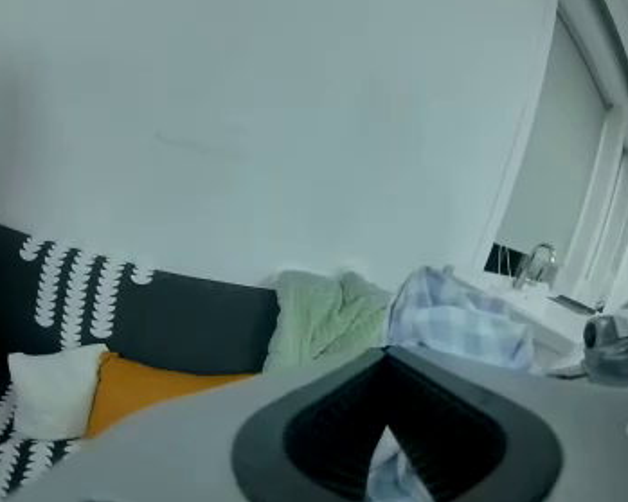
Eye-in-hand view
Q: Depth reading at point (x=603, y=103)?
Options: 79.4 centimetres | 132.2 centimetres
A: 132.2 centimetres
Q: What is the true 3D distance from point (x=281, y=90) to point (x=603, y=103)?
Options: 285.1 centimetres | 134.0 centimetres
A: 285.1 centimetres
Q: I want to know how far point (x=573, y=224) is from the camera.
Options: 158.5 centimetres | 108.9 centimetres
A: 158.5 centimetres
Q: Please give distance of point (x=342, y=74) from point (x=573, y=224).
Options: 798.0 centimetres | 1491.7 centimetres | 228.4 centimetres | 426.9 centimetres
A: 228.4 centimetres
